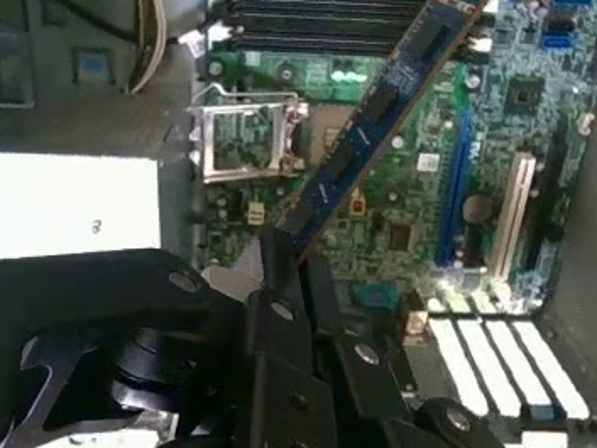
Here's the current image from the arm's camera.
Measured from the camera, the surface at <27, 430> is 8.6 cm away.
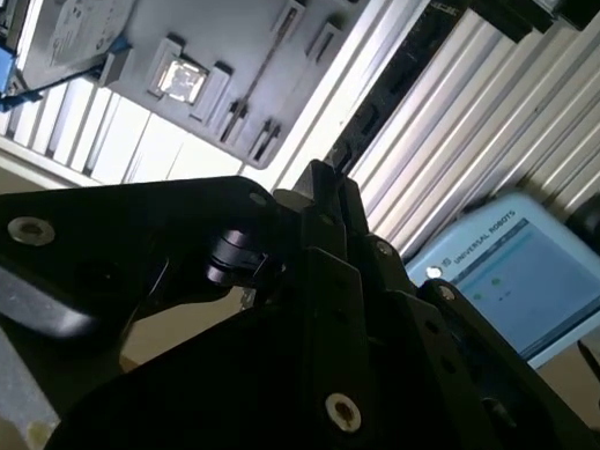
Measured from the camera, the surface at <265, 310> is 8.8 cm away.
